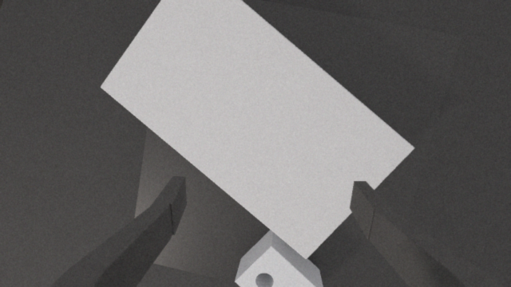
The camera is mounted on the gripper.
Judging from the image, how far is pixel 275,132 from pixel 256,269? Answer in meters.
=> 0.141 metres
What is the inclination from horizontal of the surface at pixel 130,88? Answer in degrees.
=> 0 degrees
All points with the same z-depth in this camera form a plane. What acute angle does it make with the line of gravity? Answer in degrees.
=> 80 degrees
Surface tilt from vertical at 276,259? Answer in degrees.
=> 90 degrees
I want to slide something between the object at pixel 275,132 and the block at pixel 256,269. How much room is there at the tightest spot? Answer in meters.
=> 0.016 metres
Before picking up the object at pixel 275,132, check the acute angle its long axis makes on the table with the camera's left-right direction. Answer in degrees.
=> 40 degrees
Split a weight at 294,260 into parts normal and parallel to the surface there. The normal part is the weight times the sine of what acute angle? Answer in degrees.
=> 0 degrees
